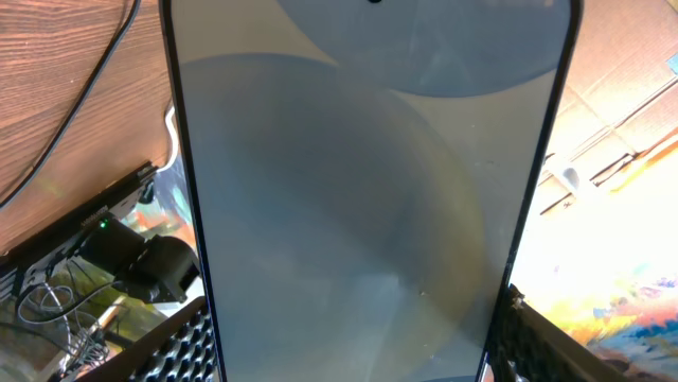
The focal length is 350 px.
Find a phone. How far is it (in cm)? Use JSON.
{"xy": [366, 106], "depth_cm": 6.8}
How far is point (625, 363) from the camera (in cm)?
120.7
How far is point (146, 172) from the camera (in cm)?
56.7
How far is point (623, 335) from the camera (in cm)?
114.7
